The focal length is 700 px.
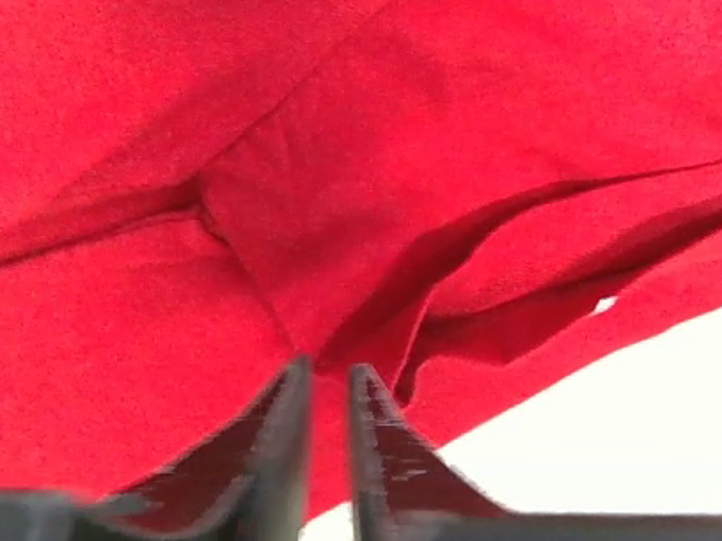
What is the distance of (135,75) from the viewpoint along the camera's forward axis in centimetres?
16.2

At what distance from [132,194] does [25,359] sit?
0.051 m

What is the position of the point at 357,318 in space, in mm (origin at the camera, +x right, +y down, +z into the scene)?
(-1, 14, 208)

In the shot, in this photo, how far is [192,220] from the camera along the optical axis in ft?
0.587

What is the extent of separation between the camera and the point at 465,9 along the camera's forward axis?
0.635ft

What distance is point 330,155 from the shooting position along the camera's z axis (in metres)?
0.188

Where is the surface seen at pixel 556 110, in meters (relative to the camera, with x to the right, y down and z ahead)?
(0.061, -0.049, 0.218)

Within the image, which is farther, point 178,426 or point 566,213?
point 566,213

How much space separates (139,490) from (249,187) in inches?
4.43

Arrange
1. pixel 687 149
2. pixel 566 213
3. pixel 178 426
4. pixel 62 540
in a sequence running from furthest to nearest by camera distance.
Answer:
pixel 687 149 > pixel 566 213 > pixel 178 426 > pixel 62 540

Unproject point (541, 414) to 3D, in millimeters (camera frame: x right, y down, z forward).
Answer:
(71, 56, 270)

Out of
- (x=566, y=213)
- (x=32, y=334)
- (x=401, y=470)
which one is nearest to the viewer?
(x=401, y=470)

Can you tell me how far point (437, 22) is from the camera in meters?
0.191

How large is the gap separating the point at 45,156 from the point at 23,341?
48mm

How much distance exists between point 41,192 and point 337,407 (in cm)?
10.8

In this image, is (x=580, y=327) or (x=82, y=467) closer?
(x=82, y=467)

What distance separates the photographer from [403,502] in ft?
0.250

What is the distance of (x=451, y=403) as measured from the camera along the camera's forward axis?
0.242 m

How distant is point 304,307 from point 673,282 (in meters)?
0.148

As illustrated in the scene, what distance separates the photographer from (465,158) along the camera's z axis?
0.687ft

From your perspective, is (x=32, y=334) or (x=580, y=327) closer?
(x=32, y=334)

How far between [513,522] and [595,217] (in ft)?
0.683

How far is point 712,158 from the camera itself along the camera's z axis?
25.0 centimetres
